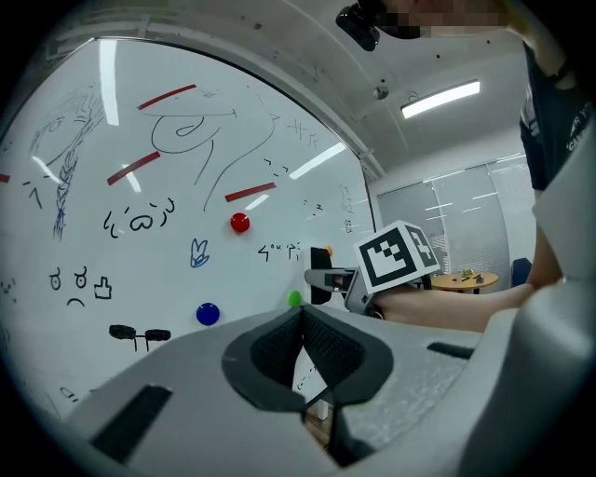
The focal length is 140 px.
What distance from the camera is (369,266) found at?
14.9 centimetres

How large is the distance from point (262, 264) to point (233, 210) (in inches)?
3.83

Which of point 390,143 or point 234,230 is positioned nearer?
point 234,230

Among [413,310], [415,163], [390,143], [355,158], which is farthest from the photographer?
[390,143]

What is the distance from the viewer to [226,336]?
5.7 cm

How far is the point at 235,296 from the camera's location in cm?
18.4

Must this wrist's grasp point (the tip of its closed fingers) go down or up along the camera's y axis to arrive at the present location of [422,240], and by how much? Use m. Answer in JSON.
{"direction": "up", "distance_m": 0.049}

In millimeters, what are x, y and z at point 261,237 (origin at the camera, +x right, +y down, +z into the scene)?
(-62, 0, 230)

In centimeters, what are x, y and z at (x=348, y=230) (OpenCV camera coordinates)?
(16.3, -2.1, 44.1)

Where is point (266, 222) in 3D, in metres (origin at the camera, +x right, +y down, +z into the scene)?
(-0.056, -0.026, 0.241)

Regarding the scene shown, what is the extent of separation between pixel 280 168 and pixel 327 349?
310 millimetres

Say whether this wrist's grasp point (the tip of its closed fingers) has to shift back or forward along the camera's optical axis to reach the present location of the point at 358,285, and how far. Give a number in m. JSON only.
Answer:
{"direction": "forward", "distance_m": 0.049}

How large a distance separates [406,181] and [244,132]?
3.13 metres

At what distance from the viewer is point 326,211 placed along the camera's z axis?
1.217ft

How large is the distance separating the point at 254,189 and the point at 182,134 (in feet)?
0.50

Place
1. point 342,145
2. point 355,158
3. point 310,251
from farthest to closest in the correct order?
1. point 355,158
2. point 342,145
3. point 310,251

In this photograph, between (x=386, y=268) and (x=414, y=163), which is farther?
(x=414, y=163)

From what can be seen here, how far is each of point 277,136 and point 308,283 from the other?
0.34 m

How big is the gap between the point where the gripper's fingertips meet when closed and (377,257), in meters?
0.09

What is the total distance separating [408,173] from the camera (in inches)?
87.36

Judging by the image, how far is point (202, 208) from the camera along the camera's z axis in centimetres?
17.2

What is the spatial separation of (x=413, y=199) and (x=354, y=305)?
3022 mm

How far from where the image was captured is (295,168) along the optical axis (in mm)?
316

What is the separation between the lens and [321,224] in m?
0.35

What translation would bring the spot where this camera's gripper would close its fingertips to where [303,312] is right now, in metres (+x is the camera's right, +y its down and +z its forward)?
(-0.004, 0.006, -0.008)

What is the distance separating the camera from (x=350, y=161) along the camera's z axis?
0.58 meters

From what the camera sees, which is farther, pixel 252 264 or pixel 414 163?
pixel 414 163
